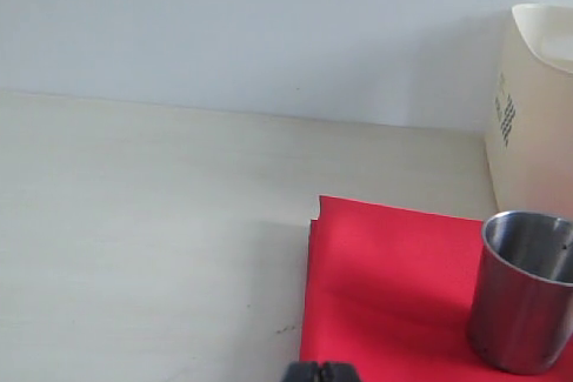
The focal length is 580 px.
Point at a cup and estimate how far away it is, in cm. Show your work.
Pixel: (545, 267)
Edge pixels: (532, 374), (554, 217)
Span in the image = √((554 - 532)² + (374 - 217)²) = 159 px
True span ≈ 9.9 cm
Depth = focal length × true span / span in the image = 580 × 9.9 / 159 = 36.1 cm
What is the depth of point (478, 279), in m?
0.360
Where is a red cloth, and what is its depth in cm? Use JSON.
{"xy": [390, 285], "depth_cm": 40.4}
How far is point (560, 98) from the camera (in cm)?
43.0
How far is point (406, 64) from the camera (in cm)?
63.6
